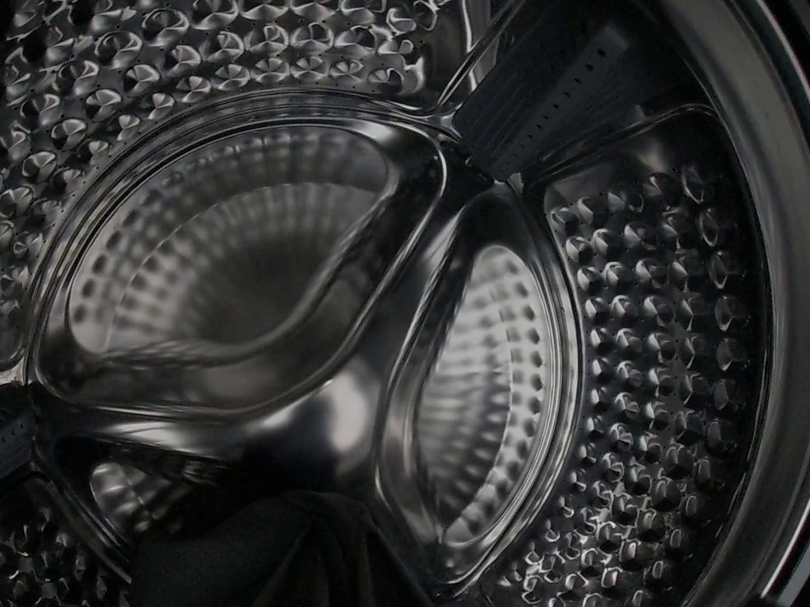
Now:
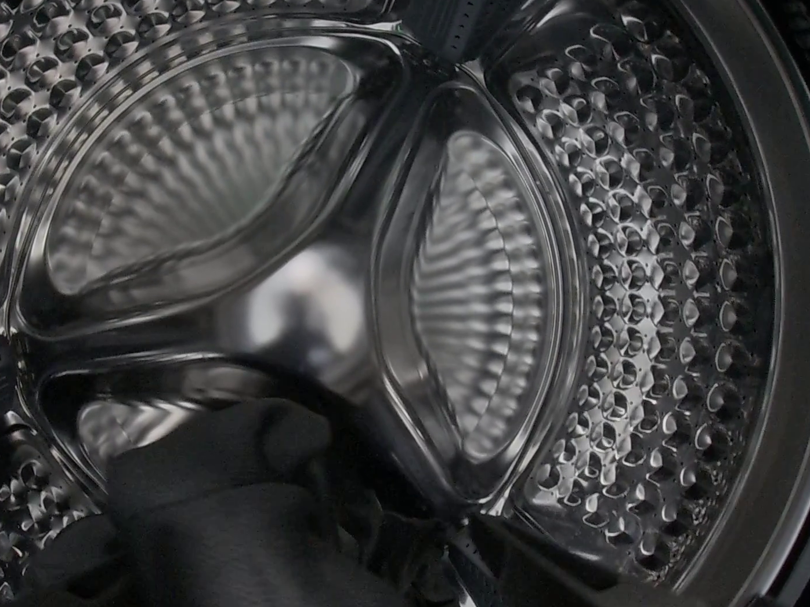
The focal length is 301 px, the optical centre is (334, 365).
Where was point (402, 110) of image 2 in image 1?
[437, 223]
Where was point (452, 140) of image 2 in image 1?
[482, 251]
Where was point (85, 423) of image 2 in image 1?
[96, 479]
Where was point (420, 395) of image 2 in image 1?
[408, 501]
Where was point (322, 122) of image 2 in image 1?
[356, 229]
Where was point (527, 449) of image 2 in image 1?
[500, 539]
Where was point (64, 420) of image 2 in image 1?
[76, 473]
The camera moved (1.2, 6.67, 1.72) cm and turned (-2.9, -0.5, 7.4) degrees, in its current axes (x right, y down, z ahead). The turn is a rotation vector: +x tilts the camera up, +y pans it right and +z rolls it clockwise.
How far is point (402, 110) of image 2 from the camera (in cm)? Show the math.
Same point in image 1: (437, 223)
Lens distortion: too large to triangulate
Estimated depth ~ 18.0 cm
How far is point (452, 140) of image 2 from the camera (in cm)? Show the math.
Same point in image 1: (482, 251)
Lens distortion: too large to triangulate
Estimated depth ~ 20.0 cm
